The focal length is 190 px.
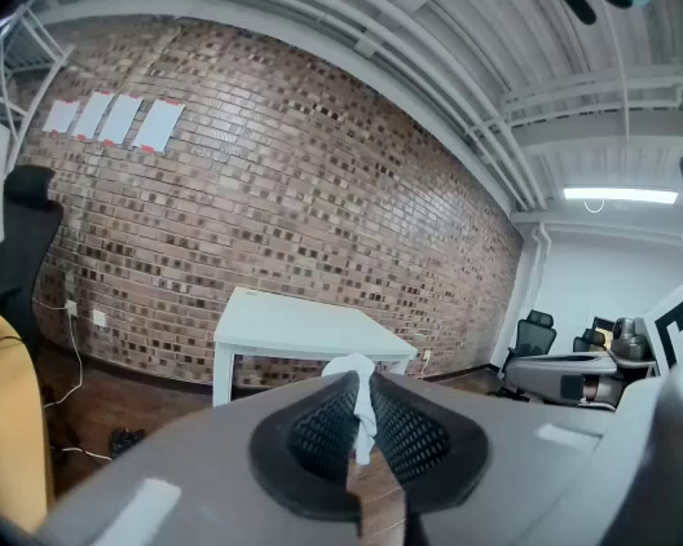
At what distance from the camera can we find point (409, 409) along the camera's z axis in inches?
2.49

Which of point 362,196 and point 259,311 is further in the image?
point 362,196

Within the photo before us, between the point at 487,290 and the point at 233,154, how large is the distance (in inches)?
115.28

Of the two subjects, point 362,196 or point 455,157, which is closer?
point 362,196

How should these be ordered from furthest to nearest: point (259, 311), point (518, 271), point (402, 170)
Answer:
point (518, 271)
point (402, 170)
point (259, 311)

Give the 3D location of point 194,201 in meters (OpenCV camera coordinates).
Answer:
(-0.778, -0.376, 0.881)

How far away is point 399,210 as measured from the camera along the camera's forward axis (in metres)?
1.392

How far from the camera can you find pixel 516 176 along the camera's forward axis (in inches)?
59.83

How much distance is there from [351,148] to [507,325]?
350.1cm

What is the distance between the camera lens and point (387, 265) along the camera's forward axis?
1.421 metres

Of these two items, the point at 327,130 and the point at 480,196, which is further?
the point at 480,196

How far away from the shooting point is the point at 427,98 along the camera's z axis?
4.285ft

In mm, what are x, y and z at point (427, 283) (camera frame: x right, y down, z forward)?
(766, 98, 1634)

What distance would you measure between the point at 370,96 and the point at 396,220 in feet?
3.203

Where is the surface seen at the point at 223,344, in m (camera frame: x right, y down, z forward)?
(-0.354, 0.210, 0.520)

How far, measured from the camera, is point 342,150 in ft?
3.770

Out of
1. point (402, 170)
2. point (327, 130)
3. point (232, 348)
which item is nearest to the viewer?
point (232, 348)

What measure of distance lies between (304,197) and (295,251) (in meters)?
0.326

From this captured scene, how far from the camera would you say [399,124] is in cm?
127.7

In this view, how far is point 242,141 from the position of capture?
91.9cm

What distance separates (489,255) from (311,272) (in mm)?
2237

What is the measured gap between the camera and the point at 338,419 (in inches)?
3.04

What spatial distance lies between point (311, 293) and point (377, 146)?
43.99 inches
